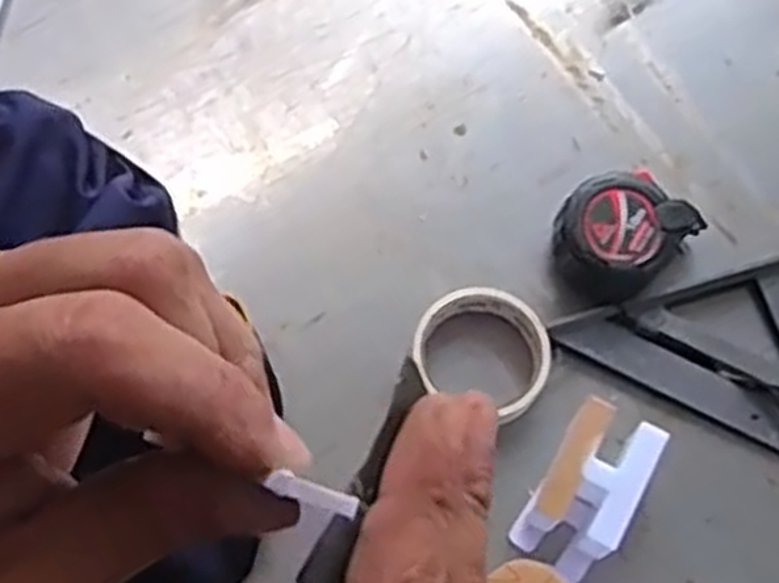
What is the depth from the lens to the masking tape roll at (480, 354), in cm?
68.1
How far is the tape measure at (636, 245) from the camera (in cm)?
69.8
